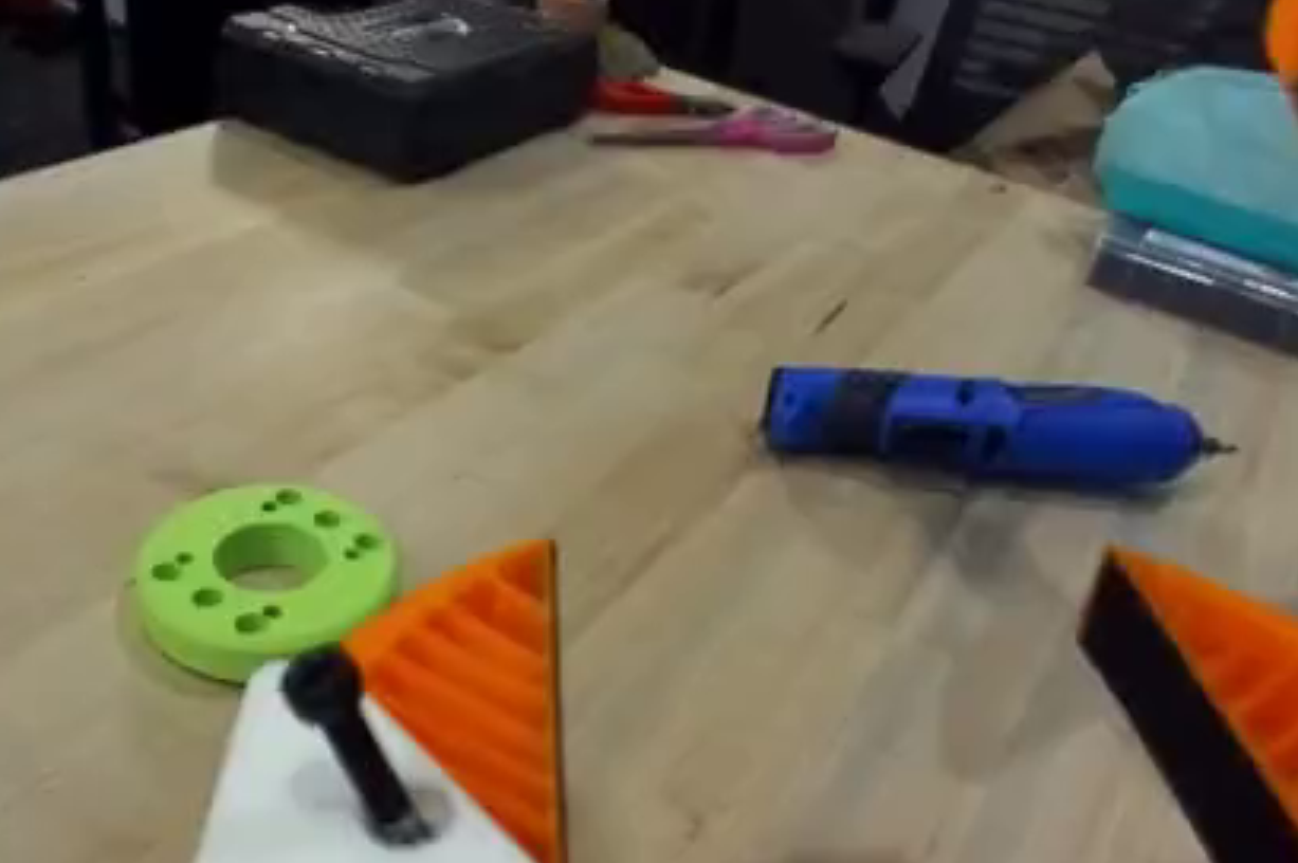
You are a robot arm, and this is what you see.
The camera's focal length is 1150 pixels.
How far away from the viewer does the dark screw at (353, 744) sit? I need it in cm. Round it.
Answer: Depth: 13 cm.
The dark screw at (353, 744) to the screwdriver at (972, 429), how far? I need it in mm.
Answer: 450 mm or so.
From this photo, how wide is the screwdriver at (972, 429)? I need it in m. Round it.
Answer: About 0.05 m.
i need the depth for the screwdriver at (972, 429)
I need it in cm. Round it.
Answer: I'd say 52 cm.
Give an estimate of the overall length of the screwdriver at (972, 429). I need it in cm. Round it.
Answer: 23 cm.
